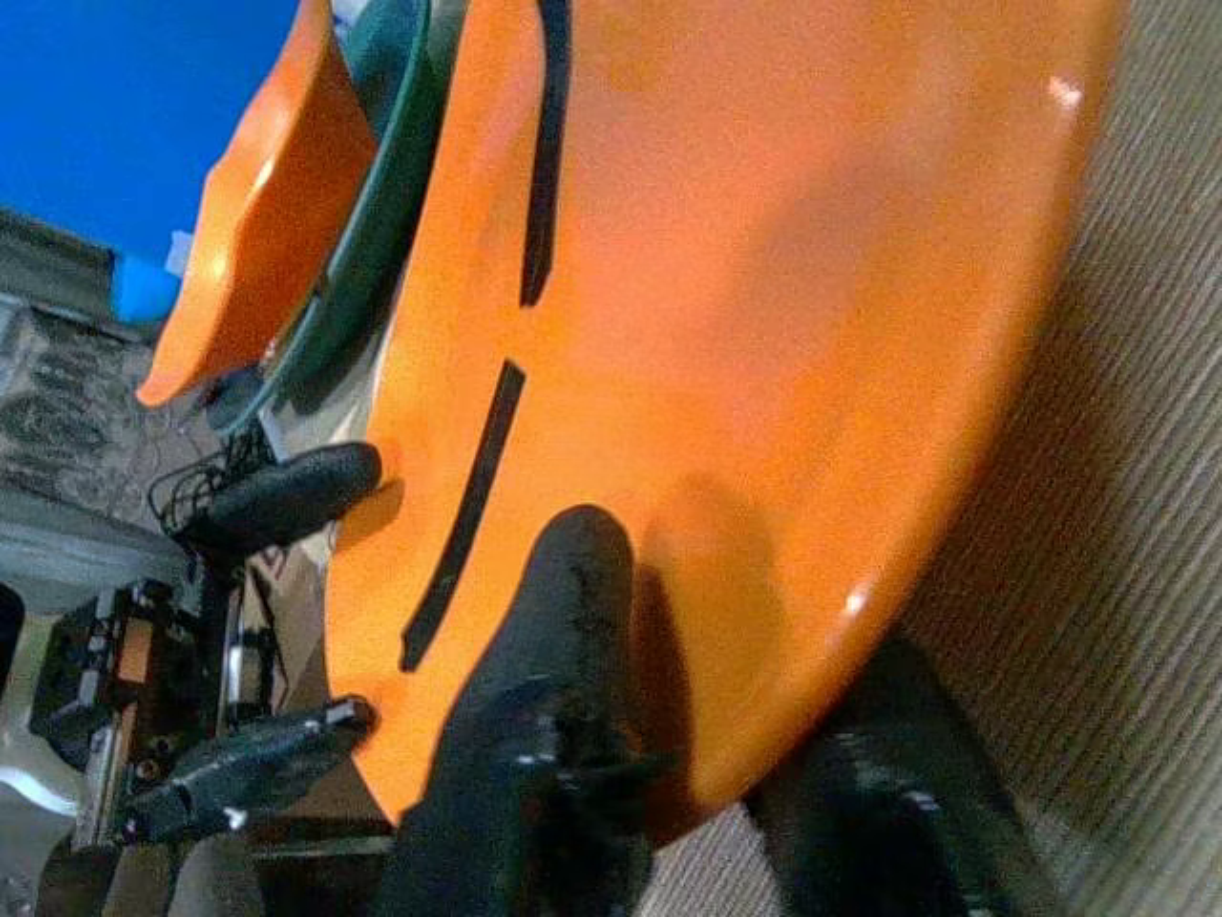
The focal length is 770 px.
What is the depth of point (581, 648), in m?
0.06
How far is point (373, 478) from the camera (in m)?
0.24
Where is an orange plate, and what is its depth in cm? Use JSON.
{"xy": [281, 190], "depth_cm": 28.2}
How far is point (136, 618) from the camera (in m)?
0.23
